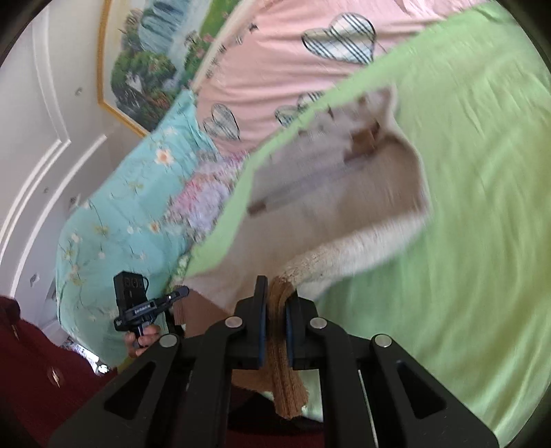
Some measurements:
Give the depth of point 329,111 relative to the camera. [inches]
17 inches

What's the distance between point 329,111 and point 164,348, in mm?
529 millimeters

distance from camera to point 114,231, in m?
0.65 meters

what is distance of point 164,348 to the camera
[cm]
6 centimeters

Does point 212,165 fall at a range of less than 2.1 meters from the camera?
yes

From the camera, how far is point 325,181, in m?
0.38 meters

